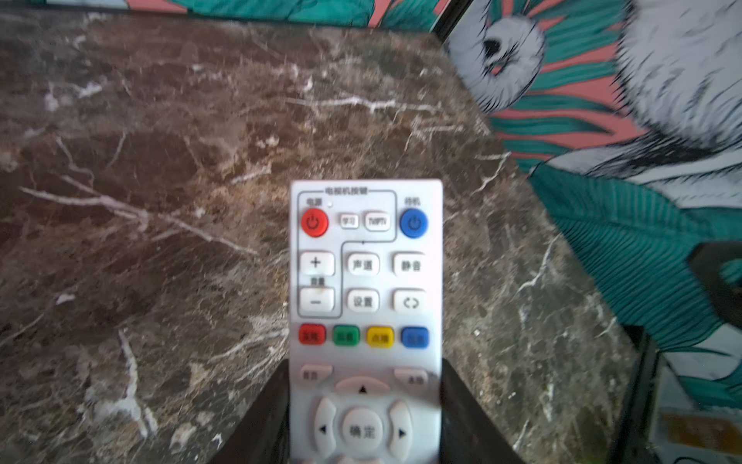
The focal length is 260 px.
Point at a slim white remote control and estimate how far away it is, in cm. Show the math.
Location: (367, 227)
Edges: (290, 321), (441, 321)
Size in the image = 441 - 290 = 151 px
Real size ~ 4.7 cm
Depth = focal length * real size / size in the image = 260 * 4.7 / 151 = 8.1 cm
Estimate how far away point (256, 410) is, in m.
0.067
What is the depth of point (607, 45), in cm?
43.3
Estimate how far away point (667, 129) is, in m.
0.412
